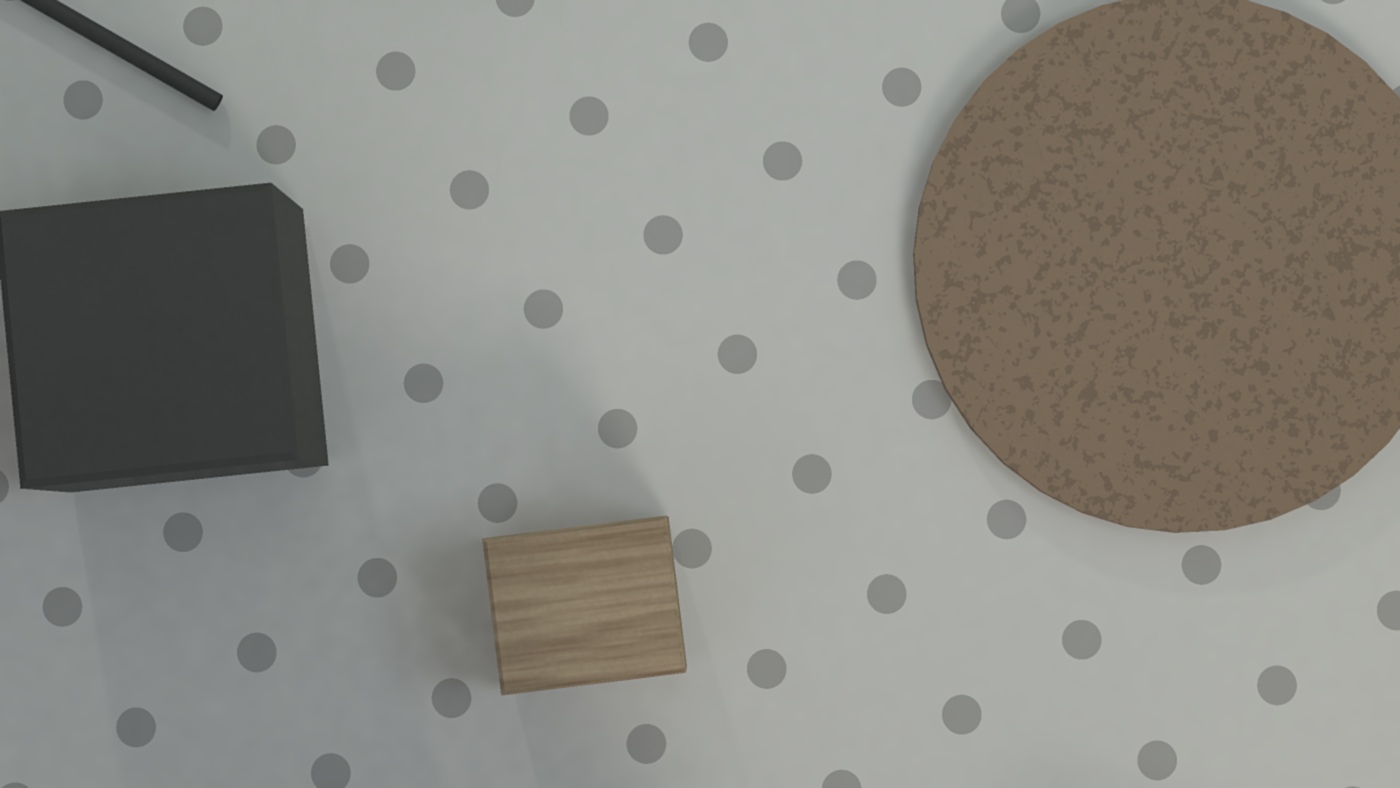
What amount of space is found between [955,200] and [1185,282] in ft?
0.128

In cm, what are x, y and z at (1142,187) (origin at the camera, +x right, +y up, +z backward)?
(7.1, 3.3, -52.6)

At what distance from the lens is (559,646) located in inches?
19.57

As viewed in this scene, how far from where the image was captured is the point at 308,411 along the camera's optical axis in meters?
0.507

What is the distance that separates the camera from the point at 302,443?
1.623ft

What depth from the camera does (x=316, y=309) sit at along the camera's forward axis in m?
0.529

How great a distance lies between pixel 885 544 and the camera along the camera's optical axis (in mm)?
528

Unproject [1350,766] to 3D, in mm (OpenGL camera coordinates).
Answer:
(104, -60, -526)

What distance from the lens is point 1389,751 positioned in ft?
1.726

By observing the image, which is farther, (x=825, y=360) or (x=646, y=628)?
(x=825, y=360)

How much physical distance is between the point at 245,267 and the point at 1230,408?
15.8cm

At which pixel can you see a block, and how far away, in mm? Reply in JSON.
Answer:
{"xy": [584, 605], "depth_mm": 497}

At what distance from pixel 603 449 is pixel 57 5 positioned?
11.3 centimetres

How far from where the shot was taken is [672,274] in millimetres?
530

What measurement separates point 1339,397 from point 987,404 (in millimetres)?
56

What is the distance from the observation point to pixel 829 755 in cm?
52.6
